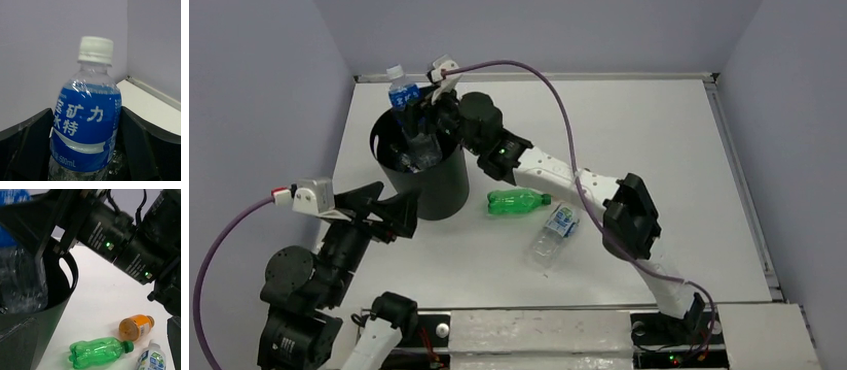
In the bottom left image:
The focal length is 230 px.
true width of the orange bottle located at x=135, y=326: 9 cm.
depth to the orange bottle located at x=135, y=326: 59 cm.
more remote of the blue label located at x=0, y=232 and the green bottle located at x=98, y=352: The green bottle.
